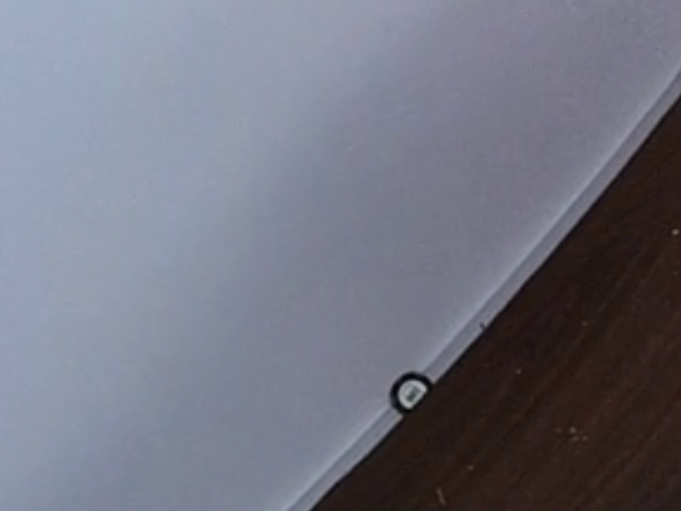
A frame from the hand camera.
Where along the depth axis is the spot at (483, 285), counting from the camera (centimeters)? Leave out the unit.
73.1

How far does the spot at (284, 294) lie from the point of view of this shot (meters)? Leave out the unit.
0.626

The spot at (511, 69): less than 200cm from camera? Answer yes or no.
yes

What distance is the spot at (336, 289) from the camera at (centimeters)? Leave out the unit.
65.1

